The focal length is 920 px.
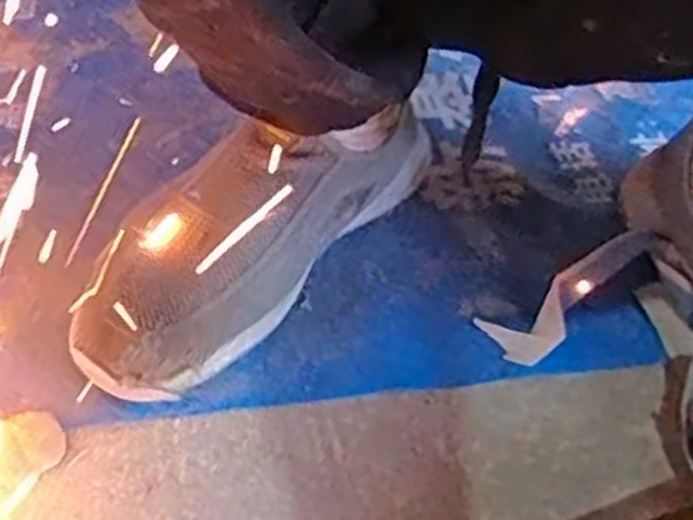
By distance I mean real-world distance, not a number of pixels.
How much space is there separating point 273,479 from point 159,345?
0.087m

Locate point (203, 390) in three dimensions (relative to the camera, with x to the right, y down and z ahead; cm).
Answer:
(-7.5, 6.8, 48.3)

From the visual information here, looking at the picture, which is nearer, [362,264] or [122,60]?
[362,264]

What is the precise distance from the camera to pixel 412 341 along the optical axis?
0.518 metres

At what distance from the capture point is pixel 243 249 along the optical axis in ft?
1.598

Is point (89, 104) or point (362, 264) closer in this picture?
point (362, 264)

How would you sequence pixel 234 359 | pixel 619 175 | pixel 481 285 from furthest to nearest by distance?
pixel 619 175
pixel 481 285
pixel 234 359

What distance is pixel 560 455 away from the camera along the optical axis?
18.81 inches

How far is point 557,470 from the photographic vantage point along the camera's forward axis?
0.471m

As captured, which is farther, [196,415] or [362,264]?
[362,264]

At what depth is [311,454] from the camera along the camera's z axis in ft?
1.530

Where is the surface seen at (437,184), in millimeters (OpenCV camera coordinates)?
(60, -50, 607)

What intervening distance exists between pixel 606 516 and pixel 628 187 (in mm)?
232

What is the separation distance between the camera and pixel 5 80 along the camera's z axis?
2.158ft

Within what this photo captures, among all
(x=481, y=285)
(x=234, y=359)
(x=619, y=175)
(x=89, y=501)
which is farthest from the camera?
(x=619, y=175)

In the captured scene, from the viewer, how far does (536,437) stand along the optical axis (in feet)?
1.589

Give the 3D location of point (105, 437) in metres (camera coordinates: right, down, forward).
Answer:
(-0.120, 0.089, 0.461)

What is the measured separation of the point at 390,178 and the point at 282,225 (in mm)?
91

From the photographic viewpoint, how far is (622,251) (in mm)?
548

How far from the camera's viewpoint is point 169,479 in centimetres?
44.9

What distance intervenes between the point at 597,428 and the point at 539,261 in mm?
118

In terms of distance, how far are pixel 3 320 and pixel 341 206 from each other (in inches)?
7.62

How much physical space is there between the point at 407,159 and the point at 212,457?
0.734 ft
